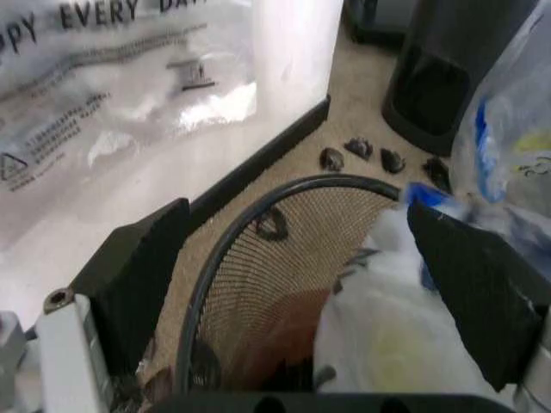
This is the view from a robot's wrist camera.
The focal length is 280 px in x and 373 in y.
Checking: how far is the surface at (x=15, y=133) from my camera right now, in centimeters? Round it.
22cm
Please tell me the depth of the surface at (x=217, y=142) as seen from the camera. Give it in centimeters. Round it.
47cm
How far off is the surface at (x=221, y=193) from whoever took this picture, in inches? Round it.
21in
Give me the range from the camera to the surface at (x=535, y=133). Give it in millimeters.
531mm
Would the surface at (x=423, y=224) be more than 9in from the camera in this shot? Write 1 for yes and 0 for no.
0
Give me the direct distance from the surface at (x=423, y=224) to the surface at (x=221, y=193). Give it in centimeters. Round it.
45cm
